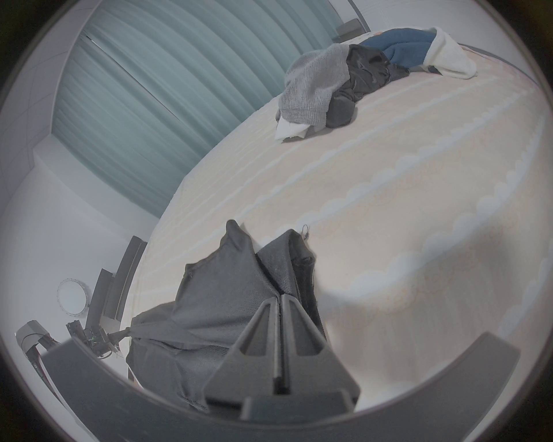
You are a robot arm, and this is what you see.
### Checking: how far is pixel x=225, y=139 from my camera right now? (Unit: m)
~0.956 m

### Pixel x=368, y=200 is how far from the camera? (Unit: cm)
~12.1 cm

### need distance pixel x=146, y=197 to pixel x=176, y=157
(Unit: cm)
~99.5 cm

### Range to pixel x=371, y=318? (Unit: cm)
~7.6 cm

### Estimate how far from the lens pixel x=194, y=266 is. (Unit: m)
~0.231 m

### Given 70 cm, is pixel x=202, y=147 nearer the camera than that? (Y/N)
N

